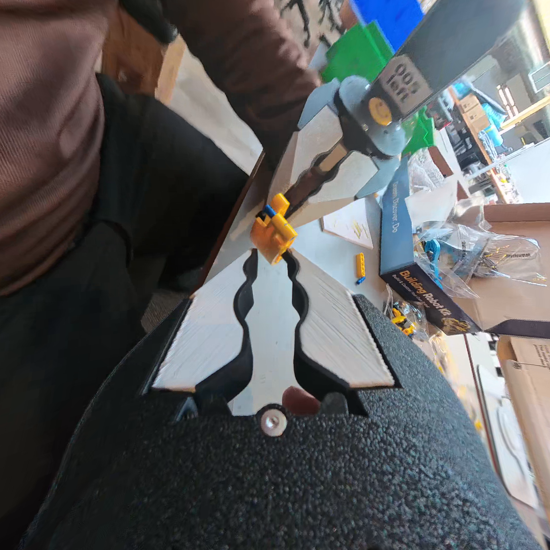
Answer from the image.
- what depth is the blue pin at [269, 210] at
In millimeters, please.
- approx. 134mm
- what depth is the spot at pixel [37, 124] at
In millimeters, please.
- approx. 148mm
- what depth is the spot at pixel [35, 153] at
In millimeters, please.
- approx. 152mm
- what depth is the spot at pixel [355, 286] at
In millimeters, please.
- approx. 322mm
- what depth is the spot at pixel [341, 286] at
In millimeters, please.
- approx. 103mm
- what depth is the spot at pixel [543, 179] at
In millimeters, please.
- approx. 2476mm
